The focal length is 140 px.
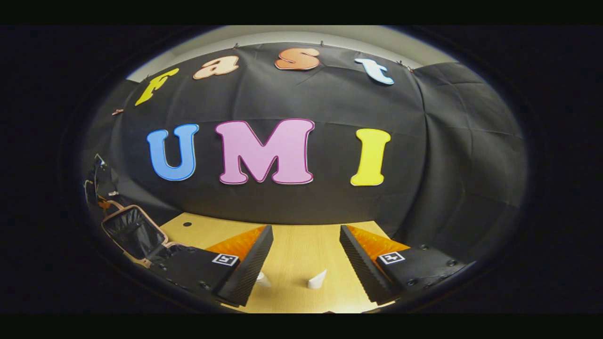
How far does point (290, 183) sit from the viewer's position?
0.566 m

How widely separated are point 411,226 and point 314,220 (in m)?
0.640

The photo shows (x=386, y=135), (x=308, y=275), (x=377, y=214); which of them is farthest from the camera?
(x=377, y=214)

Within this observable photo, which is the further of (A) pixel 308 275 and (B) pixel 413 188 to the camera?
(B) pixel 413 188

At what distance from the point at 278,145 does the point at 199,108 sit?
1.424ft

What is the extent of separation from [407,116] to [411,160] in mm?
267

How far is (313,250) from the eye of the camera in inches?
20.28

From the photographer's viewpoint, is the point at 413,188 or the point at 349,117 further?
the point at 413,188

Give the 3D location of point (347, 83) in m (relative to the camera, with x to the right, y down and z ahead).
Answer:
(0.190, -0.463, 0.423)

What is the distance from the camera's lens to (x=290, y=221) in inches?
25.32

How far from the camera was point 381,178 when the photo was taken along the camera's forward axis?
588 mm

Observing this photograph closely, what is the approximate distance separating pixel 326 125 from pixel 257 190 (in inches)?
15.66

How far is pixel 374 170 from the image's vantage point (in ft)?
1.868

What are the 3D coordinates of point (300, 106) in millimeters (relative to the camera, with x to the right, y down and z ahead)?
(-6, -309, 455)

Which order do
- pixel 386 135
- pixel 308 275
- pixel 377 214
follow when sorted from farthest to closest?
1. pixel 377 214
2. pixel 386 135
3. pixel 308 275

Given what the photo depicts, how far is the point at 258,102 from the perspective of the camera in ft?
1.425

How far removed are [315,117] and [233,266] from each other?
0.532 m

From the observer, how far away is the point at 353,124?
49.2 cm

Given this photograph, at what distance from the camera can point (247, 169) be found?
531 millimetres

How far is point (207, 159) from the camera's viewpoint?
1.627 feet

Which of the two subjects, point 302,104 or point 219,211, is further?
point 219,211

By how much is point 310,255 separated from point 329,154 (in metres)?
0.455

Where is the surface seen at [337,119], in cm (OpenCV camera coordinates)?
(13.3, -26.5, 48.2)
